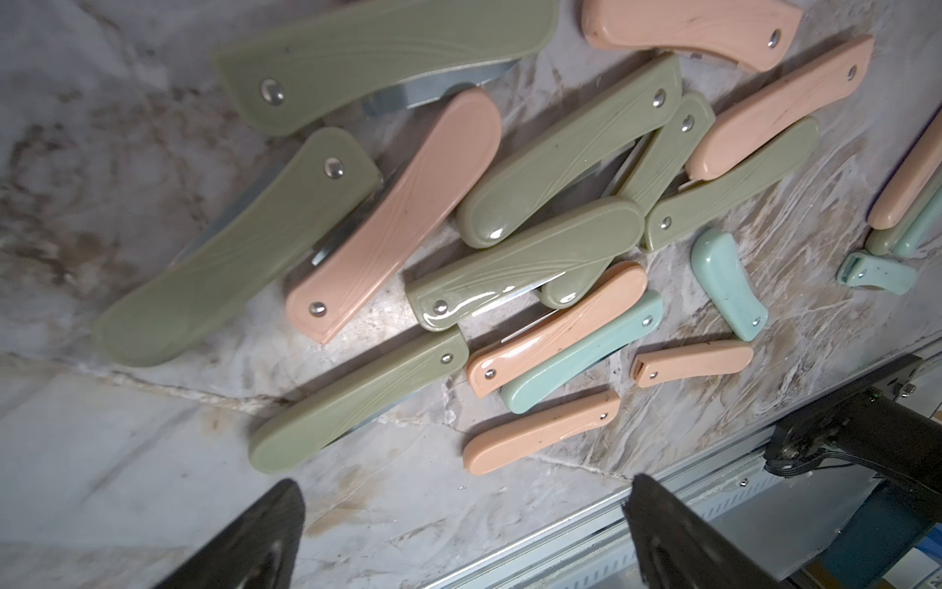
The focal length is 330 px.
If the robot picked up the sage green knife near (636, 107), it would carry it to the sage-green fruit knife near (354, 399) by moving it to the left in the frame.
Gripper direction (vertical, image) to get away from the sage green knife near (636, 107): down.
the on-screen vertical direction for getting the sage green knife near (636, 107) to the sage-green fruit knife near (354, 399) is down
